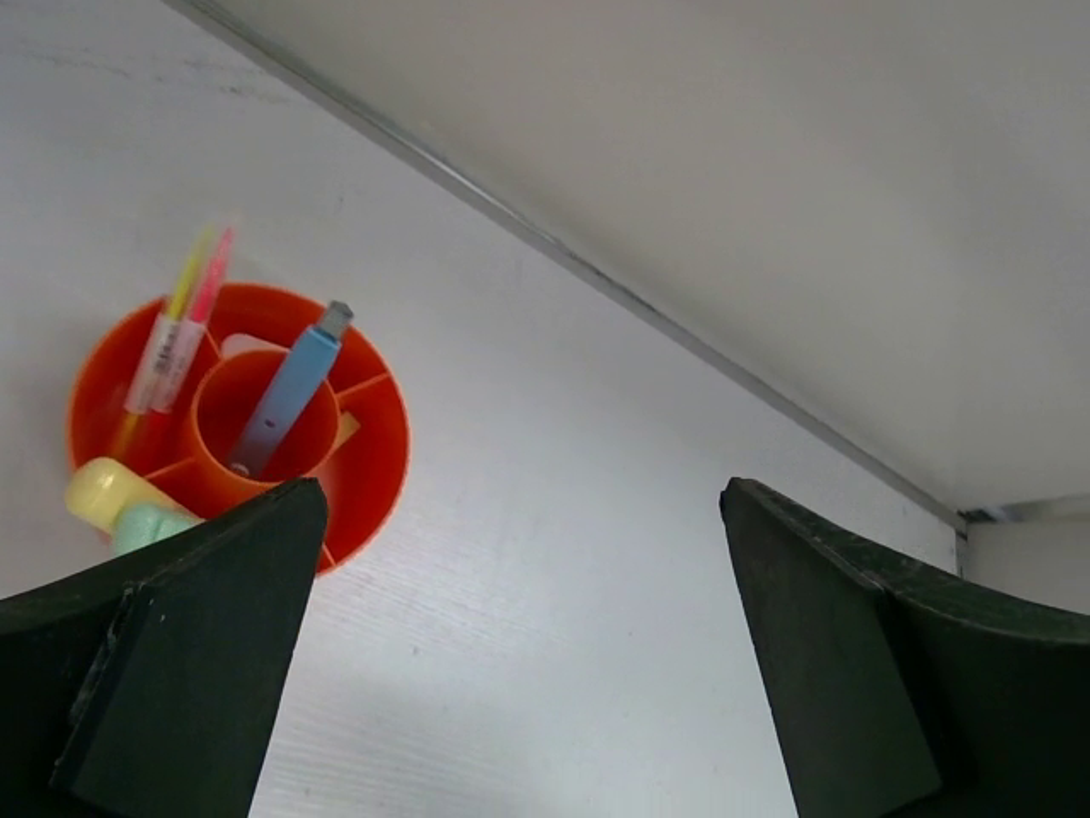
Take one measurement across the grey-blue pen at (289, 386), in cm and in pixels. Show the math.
Physical size ≈ 1.8 cm
Edge pixels: (274, 377), (308, 399)
Apparent size = √((308 − 274)² + (399 − 377)²) = 40 px
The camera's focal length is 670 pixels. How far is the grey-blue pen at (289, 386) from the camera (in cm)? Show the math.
Distance = focal length × physical size / apparent size = 670 × 1.8 / 40 = 30.1 cm
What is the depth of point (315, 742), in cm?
37.0
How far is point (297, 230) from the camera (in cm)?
44.6
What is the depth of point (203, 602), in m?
0.099
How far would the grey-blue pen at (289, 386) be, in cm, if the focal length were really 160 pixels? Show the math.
Distance = focal length × physical size / apparent size = 160 × 1.8 / 40 = 7.2 cm
